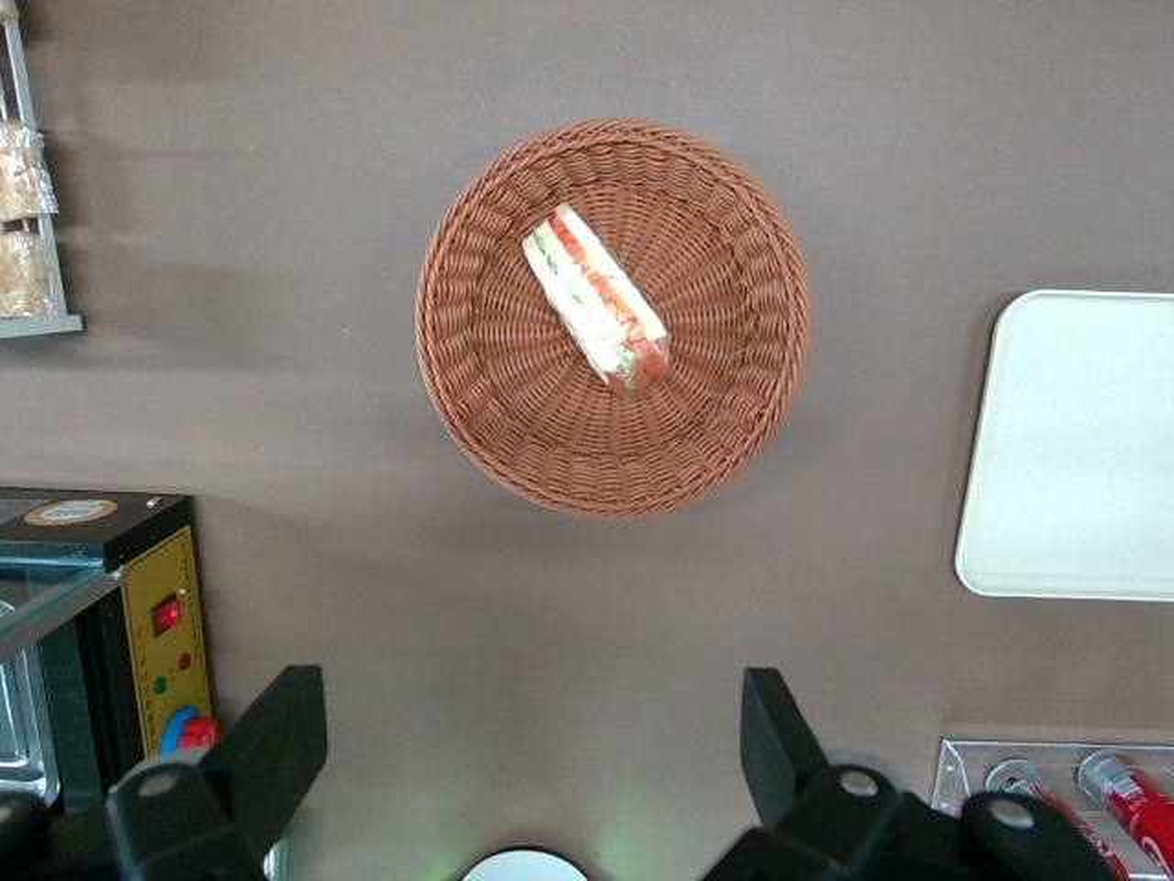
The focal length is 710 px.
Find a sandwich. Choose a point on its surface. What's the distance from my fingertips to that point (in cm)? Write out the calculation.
Where the fingertips would meet: at (539, 678), depth: about 16.3 cm
Sandwich: at (595, 301), depth: about 47.8 cm
Ahead = object depth - fingertip depth = 47.8 - 16.3 = 31.5 cm
Right of the fingertips: about 1.4 cm
Down from the fingertips: about -15.2 cm
Straight-line distance = sqrt(ahead^2 + right^2 + down^2) = sqrt(31.5^2 + 1.4^2 + (-15.2)^2) = 35.0 cm
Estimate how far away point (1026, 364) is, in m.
0.581
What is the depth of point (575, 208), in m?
0.541
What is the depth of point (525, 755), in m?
0.685
